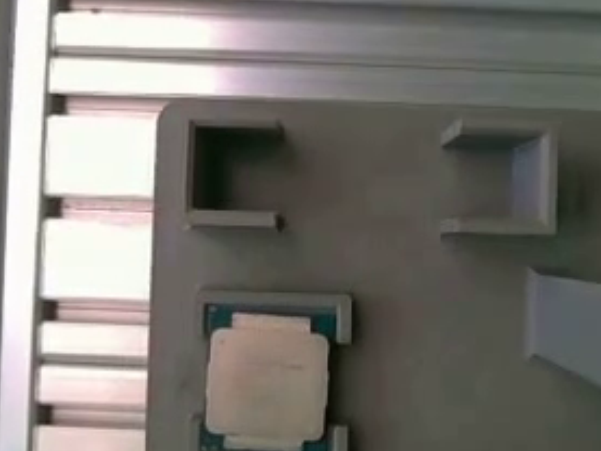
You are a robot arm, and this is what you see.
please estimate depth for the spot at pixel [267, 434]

approximately 31cm

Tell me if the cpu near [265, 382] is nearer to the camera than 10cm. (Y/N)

N

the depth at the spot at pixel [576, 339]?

approximately 27cm

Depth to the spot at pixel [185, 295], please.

approximately 32cm

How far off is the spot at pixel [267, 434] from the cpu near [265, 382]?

approximately 2cm

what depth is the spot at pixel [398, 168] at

approximately 33cm

